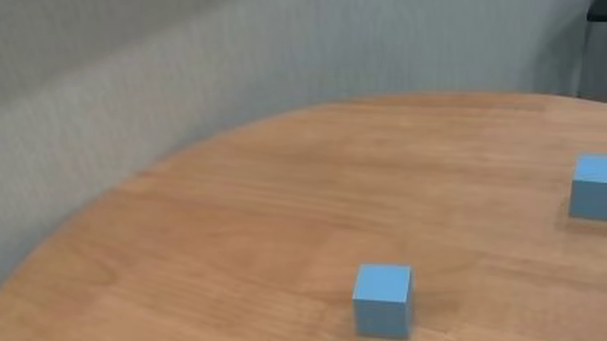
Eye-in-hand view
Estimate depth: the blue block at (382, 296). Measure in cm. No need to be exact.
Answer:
31
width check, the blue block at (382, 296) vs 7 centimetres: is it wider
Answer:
no
